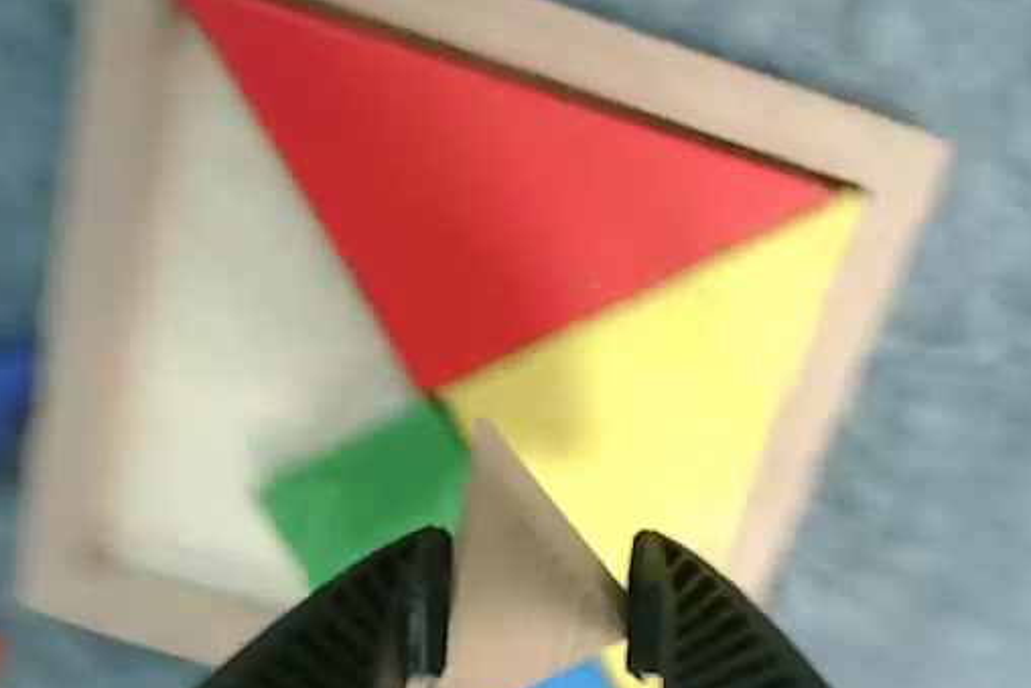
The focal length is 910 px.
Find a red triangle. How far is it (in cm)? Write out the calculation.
Pixel: (492, 208)
Edge pixels: (408, 368), (505, 78)
Size in the image = √((505 - 408)² + (368 - 78)²) = 306 px
Real size ≈ 4.6 cm
Depth = focal length · real size / size in the image = 910 · 4.6 / 306 = 13.7 cm
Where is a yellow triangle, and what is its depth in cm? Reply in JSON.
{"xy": [640, 410], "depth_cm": 14.3}
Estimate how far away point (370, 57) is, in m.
0.130
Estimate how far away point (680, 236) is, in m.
0.134
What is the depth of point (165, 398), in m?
0.154
